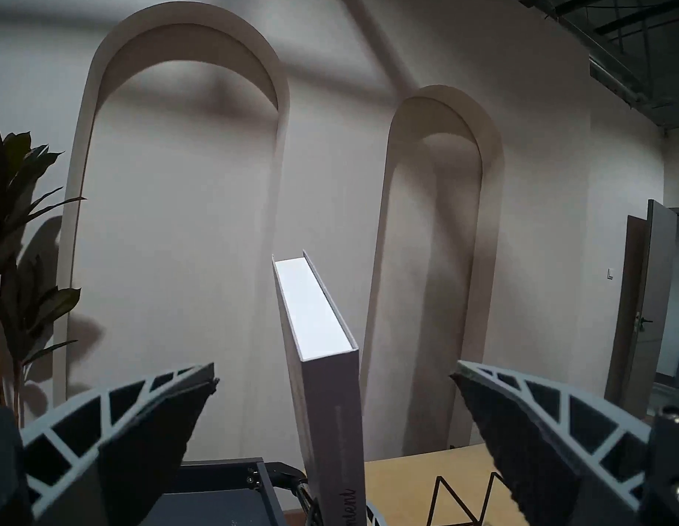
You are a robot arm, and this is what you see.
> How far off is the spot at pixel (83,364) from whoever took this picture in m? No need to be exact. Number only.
1.4
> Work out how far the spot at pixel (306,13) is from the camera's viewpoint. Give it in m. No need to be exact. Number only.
1.5
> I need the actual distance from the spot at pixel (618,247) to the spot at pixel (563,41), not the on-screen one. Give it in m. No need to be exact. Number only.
1.8
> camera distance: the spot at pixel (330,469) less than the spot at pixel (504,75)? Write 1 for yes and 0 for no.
1
